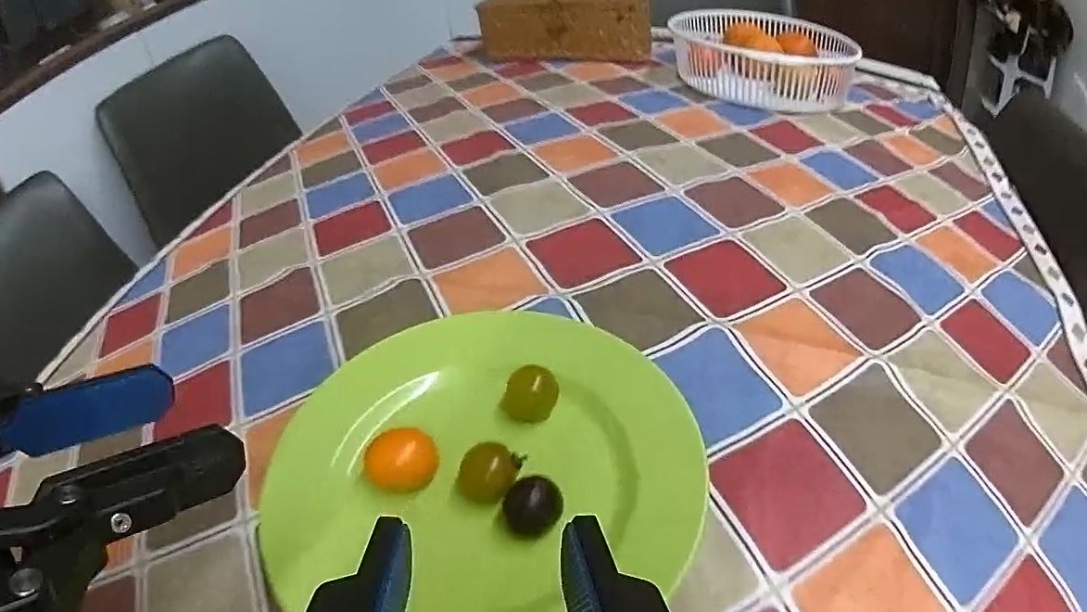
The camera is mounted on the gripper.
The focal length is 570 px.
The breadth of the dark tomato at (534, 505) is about 1.1 inches.
